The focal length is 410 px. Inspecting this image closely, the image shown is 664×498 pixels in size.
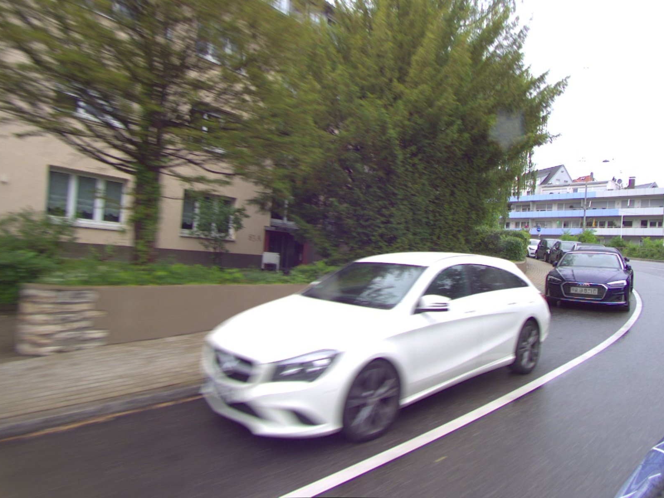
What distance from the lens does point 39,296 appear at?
480 cm

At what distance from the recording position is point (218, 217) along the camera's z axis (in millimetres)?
11929

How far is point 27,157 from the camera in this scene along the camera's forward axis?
1009cm

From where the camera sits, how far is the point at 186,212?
13.3 m

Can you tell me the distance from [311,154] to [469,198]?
5.47 metres

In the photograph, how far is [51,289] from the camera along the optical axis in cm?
487

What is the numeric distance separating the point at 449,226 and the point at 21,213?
389 inches

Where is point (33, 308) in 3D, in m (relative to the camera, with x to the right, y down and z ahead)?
(-3.47, 0.67, 4.83)

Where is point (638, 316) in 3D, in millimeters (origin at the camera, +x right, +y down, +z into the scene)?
(6650, 1411, 8892)

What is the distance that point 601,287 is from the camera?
944 centimetres

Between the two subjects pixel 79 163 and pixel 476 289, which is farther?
pixel 79 163

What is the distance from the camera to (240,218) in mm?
12681

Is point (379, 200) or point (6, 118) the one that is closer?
point (6, 118)

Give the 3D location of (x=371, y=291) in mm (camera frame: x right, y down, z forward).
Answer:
(527, 537, 5435)

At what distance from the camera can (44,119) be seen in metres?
5.36

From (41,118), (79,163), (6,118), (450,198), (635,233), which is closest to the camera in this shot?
(41,118)

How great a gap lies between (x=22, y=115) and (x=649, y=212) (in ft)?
232

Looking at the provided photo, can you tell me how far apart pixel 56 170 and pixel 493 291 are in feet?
36.5

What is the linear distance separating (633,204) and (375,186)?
67078 millimetres

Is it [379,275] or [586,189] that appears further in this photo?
[586,189]

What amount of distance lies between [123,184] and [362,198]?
7281 mm

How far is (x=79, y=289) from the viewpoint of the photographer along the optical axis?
5051 millimetres

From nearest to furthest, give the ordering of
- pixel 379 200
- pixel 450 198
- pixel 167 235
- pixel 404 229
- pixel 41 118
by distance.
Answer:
pixel 41 118, pixel 379 200, pixel 404 229, pixel 450 198, pixel 167 235
